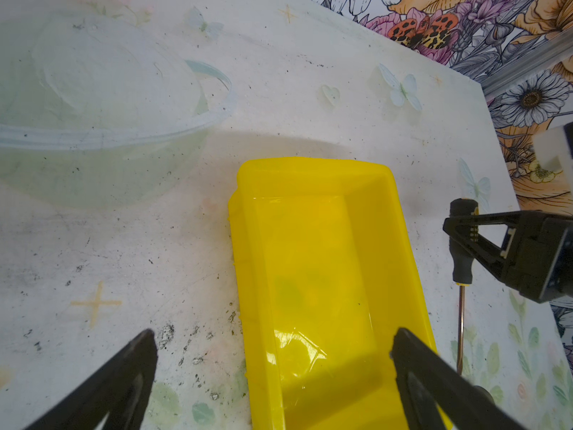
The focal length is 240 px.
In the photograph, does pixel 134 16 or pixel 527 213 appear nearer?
pixel 527 213

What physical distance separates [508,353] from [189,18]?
0.668 metres

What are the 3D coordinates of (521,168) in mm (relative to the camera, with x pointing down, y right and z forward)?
(-109, 589, 628)

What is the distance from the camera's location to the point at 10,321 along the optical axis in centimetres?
16.3

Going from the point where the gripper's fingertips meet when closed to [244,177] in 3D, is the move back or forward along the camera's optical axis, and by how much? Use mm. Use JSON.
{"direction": "forward", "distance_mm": 94}

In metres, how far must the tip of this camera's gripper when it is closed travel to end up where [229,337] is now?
0.152

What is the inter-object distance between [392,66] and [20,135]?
55.6 cm

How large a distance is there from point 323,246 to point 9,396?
27.8 cm

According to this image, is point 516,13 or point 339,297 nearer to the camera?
point 339,297

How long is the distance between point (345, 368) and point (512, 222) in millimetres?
216

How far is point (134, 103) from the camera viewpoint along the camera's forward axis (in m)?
0.235

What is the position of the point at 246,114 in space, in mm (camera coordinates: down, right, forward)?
(-117, -50, 293)

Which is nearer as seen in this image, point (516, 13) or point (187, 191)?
point (187, 191)

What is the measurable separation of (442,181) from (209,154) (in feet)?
1.377

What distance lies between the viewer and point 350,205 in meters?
0.317

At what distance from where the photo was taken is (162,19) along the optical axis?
27.1 cm

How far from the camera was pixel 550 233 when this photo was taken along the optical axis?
0.677ft

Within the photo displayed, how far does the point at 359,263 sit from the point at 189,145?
0.787 feet

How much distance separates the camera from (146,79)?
24.7cm

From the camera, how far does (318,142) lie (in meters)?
0.338

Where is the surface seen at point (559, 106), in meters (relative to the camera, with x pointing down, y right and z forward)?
(-0.232, 0.625, 0.572)

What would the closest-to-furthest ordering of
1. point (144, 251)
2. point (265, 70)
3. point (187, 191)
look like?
point (144, 251), point (187, 191), point (265, 70)

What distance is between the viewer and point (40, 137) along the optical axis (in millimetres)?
194

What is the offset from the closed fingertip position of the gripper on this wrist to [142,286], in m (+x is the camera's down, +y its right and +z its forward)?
(0.009, -0.119, 0.109)

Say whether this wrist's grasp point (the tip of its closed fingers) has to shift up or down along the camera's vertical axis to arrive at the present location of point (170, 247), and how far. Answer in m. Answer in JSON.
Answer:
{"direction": "up", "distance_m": 0.020}

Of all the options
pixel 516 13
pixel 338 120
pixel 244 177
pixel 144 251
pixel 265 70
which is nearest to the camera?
pixel 244 177

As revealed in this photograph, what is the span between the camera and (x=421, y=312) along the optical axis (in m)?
0.246
